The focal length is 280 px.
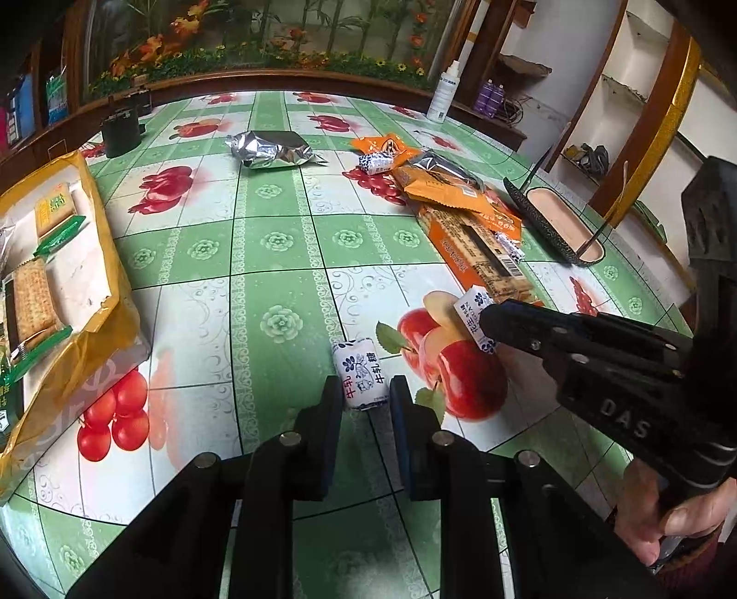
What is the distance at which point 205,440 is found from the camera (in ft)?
0.334

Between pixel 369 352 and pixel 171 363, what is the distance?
10.2 centimetres

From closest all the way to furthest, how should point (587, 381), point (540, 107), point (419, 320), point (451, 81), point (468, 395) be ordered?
point (587, 381), point (468, 395), point (419, 320), point (451, 81), point (540, 107)

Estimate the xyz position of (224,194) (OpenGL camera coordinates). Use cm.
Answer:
(-12.1, 9.8, -20.6)

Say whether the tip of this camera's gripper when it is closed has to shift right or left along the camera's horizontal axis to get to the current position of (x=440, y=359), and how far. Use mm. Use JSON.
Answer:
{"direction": "right", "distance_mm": 43}

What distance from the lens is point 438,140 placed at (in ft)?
1.460

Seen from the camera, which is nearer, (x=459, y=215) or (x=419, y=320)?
(x=419, y=320)

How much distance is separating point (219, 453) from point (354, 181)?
0.252 metres

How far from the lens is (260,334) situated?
0.462 feet

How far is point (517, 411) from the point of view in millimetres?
149

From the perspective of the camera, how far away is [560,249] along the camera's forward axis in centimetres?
26.3

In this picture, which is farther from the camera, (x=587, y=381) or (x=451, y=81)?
(x=451, y=81)

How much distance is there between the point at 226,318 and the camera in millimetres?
141

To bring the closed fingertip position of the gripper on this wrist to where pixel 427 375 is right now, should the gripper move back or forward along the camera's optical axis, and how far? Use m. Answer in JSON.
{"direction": "forward", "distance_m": 0.020}

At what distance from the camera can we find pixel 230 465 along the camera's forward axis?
68mm

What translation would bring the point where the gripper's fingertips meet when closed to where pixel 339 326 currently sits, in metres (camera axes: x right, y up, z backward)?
(-0.015, 0.025, -0.025)

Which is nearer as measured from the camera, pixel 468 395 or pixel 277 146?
pixel 468 395

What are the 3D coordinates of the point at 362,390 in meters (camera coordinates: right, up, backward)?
(-0.002, -0.035, -0.120)

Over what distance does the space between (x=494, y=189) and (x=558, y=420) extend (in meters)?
0.327

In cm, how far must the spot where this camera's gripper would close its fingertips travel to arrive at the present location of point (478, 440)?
7.1

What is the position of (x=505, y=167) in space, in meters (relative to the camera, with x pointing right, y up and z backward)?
(0.259, 0.263, -0.431)

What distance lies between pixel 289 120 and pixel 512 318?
16.37 inches

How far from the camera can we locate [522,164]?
0.409 metres

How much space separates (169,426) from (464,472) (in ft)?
0.402

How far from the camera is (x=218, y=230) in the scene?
179mm

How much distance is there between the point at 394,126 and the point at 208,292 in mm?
448

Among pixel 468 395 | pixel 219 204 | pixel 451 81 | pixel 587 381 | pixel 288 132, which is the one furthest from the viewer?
pixel 451 81
